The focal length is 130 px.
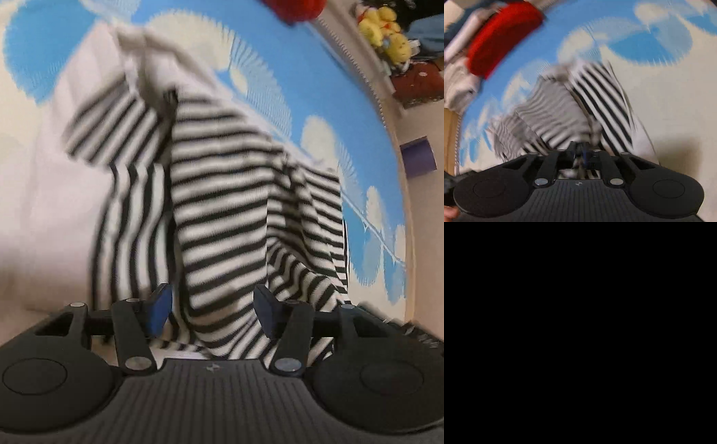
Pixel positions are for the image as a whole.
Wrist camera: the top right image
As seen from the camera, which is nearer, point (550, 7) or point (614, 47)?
point (614, 47)

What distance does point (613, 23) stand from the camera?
324 mm

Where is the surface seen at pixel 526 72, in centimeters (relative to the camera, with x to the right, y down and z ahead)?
(-21.1, -16.6, 45.0)

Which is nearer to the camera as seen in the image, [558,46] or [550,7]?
[558,46]

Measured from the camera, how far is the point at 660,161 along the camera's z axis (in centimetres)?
16.9

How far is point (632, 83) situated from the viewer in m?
0.239

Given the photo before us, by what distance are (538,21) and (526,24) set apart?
75mm

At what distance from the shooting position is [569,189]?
53 millimetres

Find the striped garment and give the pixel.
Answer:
[555,119]

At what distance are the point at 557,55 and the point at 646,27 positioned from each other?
292mm

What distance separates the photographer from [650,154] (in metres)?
0.167

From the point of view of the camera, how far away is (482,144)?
1.516 feet

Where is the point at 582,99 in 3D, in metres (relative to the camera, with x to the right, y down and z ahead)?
(0.004, -0.029, 0.245)

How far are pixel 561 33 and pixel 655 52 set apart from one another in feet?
1.201

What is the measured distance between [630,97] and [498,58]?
799mm

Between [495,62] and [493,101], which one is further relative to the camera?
[495,62]

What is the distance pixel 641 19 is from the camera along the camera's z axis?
280 mm

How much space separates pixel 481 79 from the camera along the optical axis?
71.0 centimetres
